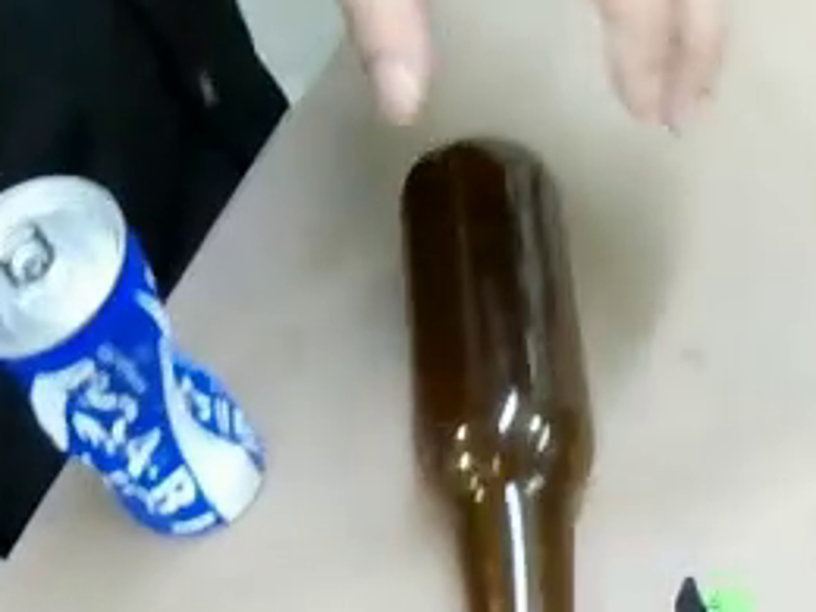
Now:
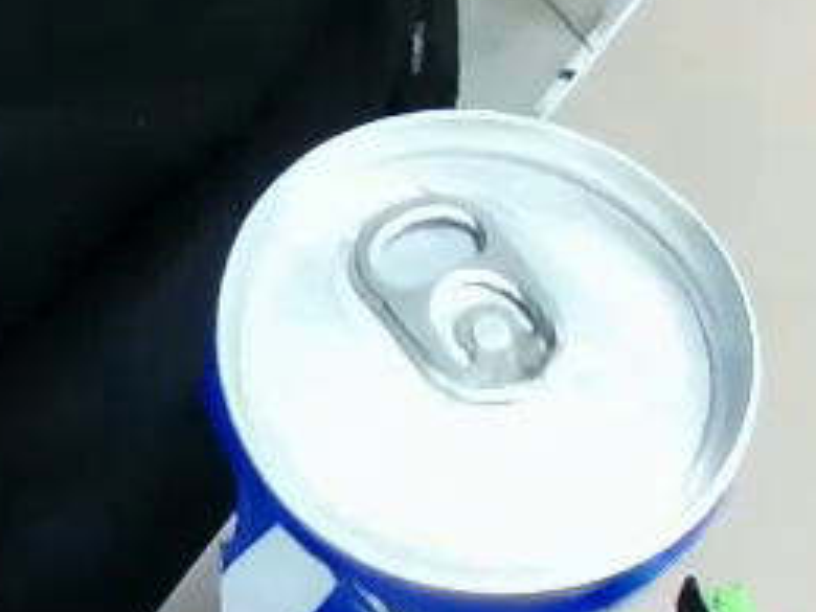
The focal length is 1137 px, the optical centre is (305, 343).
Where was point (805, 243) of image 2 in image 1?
hidden
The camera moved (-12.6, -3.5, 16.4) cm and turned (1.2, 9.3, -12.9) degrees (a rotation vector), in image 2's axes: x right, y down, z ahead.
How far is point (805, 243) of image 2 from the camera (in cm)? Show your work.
Same point in image 1: hidden, so can't triangulate
Depth ≈ 27.0 cm
